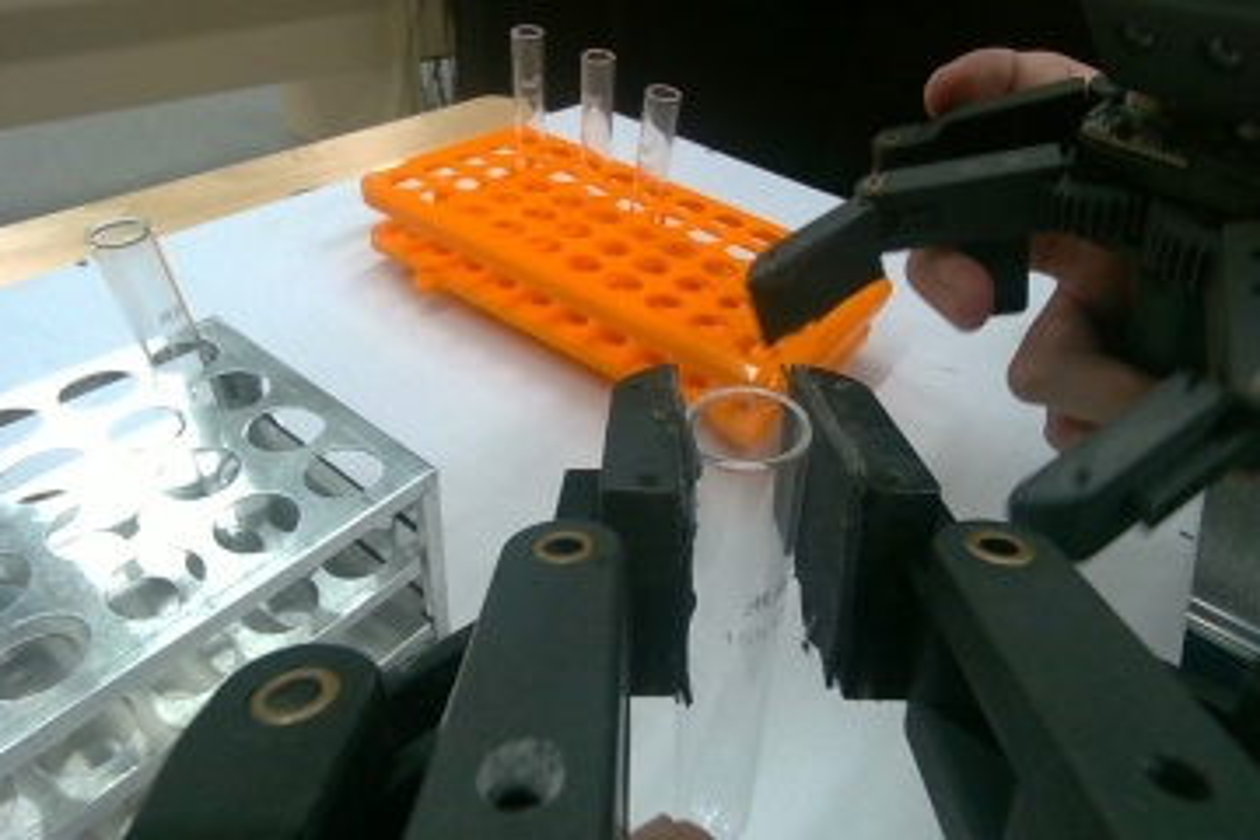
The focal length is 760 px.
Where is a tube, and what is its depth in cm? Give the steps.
Position in the image: (124, 246)
Edges: (111, 221), (185, 369)
Apparent size = √((185 - 111)² + (369 - 221)²) = 165 px
Actual size ≈ 4.2 cm
Depth = focal length · actual size / apparent size = 760 · 4.2 / 165 = 19.3 cm
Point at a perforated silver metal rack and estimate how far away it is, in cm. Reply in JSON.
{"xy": [176, 519], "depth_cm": 17.4}
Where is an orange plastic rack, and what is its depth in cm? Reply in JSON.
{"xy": [603, 271], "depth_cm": 33.1}
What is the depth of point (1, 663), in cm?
14.3
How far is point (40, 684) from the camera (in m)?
0.142
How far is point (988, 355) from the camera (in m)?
0.409
